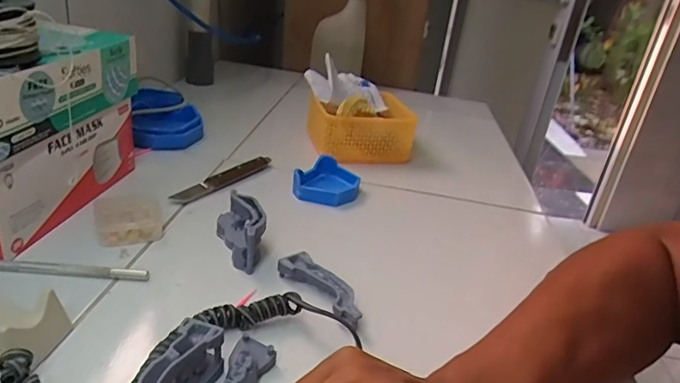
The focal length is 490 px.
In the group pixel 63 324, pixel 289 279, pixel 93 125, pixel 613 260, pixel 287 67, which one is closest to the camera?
pixel 63 324

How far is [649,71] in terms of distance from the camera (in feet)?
5.957

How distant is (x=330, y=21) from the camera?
35.50 inches

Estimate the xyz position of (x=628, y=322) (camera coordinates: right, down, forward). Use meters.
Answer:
(0.197, 0.090, 0.339)

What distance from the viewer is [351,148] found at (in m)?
0.643

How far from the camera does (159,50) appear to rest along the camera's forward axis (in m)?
0.768

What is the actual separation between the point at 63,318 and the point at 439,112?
2.682 feet

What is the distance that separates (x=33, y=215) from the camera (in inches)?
15.98

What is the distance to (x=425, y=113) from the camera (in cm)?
102.5

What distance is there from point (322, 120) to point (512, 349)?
38.7 centimetres

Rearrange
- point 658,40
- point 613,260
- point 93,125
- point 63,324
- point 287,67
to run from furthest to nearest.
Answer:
point 658,40
point 287,67
point 93,125
point 613,260
point 63,324

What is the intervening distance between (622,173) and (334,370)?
80.91 inches

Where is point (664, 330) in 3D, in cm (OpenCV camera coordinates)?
(22.6, 9.7, 34.5)

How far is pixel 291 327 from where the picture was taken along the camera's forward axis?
36.8 centimetres

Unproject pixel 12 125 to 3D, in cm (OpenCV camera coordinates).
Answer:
(-23.6, -4.7, 35.7)

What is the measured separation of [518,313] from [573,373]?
4.9 centimetres

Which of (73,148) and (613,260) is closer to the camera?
(613,260)

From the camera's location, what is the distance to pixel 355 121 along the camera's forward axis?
619mm

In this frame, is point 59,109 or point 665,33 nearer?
point 59,109

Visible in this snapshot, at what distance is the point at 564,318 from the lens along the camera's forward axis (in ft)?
1.055

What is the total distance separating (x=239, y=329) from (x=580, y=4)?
3.678 feet

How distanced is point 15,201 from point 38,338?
13.2 cm

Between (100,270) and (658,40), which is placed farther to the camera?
(658,40)
